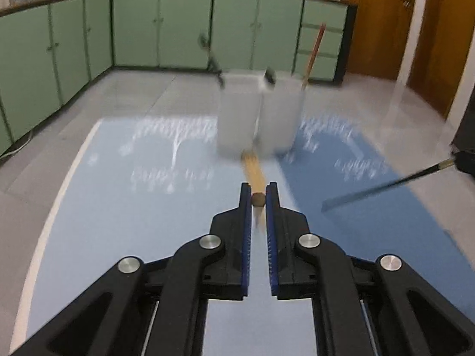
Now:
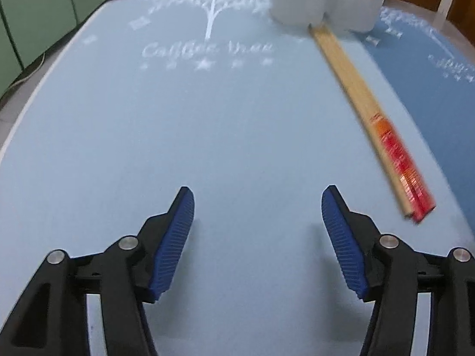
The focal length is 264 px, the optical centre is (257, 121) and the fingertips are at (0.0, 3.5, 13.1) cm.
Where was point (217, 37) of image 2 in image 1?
[179, 165]
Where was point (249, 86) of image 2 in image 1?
[196, 204]
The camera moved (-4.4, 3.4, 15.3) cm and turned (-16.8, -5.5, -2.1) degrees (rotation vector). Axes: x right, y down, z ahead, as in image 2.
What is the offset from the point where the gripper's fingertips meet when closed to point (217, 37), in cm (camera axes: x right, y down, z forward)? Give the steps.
Same point in image 1: (179, 165)
Lens distortion: too large to triangulate
Depth: about 26.1 cm
Right of the camera: about -4.2 cm
Down from the camera: about -8.8 cm
Offset = (right, down, depth) - fingertips = (-4.2, -8.8, 26.1) - (0.0, 3.5, 13.1) = (-4.2, -12.3, 13.0) cm
Between the fingers? no
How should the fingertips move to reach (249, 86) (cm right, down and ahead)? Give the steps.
Same point in image 1: (196, 204)
Lens distortion: too large to triangulate
Depth: about 20.9 cm
Right of the camera = (x - centre x) * depth / focal length = (249 - 257) * 20.9 / 264 = -0.6 cm
Down from the camera = (y - centre y) * depth / focal length = (86 - 121) * 20.9 / 264 = -2.8 cm
Offset = (right, down, depth) - fingertips = (-0.6, -2.8, 20.9) - (0.0, 3.5, 13.1) = (-0.6, -6.3, 7.8) cm
Between the fingers? no
